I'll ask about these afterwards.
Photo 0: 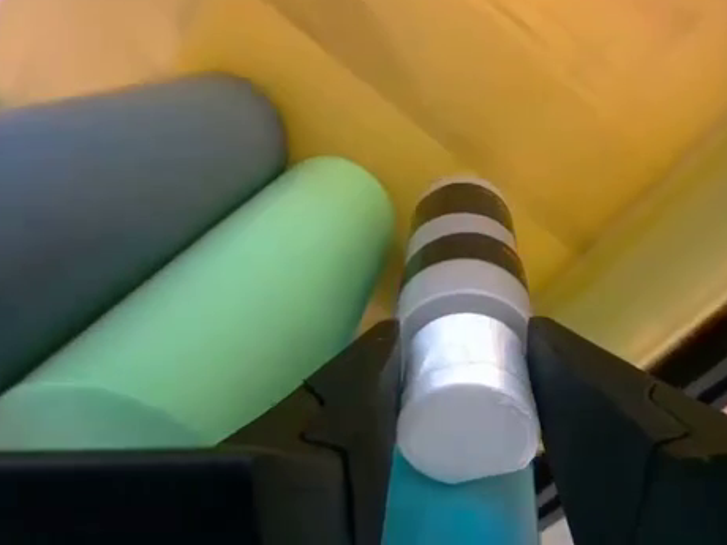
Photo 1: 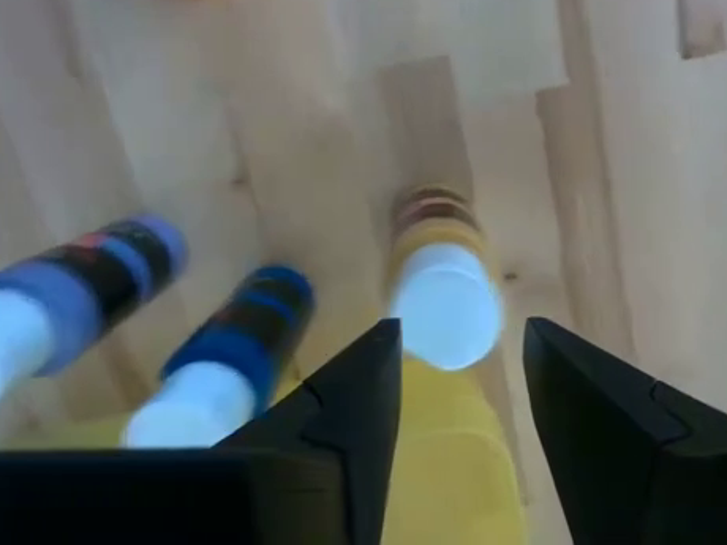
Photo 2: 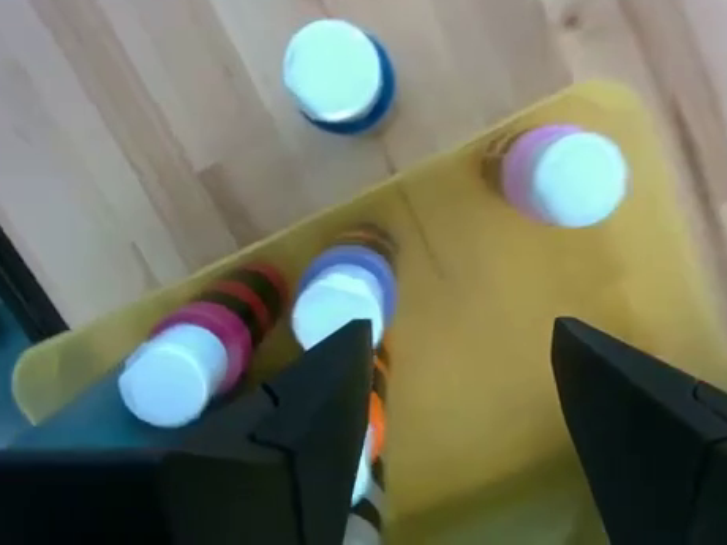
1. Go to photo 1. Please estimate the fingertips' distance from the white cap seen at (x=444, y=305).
about 1.4 centimetres
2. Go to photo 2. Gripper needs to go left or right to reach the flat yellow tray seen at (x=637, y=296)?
right
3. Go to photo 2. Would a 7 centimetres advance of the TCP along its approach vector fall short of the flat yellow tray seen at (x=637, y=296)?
yes
